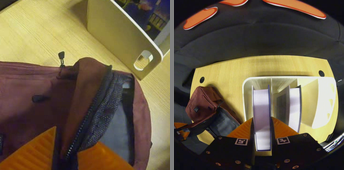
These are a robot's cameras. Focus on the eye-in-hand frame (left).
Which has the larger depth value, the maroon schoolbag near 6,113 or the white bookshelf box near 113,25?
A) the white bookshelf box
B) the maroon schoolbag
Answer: A
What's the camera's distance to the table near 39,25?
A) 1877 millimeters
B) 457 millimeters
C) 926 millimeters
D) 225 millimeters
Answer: B
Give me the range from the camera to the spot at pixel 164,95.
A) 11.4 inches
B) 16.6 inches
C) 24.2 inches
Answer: B
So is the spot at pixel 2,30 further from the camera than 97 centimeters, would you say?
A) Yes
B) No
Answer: B
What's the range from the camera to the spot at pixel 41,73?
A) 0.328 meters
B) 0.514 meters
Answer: A
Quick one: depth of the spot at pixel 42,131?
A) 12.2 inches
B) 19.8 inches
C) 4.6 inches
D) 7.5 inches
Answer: A
